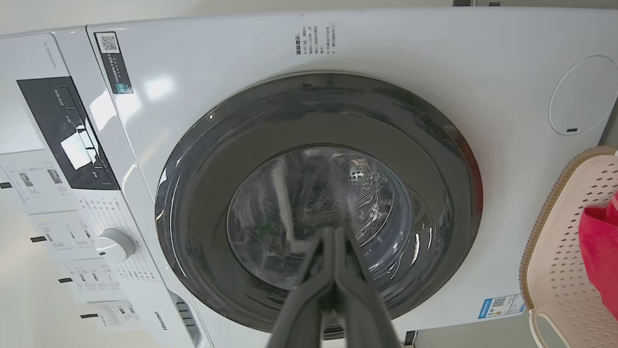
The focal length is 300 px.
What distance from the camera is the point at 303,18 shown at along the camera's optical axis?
0.32 m

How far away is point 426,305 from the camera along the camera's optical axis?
1.800 feet

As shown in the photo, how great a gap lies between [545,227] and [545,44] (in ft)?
0.74

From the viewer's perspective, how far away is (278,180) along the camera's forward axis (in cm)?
45.1

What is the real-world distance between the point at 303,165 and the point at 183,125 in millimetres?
166

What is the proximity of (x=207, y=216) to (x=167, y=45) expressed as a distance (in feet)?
0.70

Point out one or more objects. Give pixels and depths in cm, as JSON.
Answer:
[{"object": "basket", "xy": [559, 271], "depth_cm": 38.6}]

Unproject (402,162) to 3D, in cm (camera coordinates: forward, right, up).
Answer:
(37.8, 12.0, 1.4)

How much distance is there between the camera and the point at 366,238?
0.51 meters

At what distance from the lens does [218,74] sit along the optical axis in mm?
346

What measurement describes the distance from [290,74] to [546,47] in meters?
0.30

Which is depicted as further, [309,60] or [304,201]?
[304,201]

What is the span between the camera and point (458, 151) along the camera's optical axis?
363 millimetres

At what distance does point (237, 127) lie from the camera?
0.35m

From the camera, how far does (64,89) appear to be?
38.3cm

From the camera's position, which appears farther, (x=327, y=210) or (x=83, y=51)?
(x=327, y=210)

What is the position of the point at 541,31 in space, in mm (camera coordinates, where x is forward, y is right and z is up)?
(326, 268, 164)

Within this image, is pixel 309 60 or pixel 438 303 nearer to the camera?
pixel 309 60
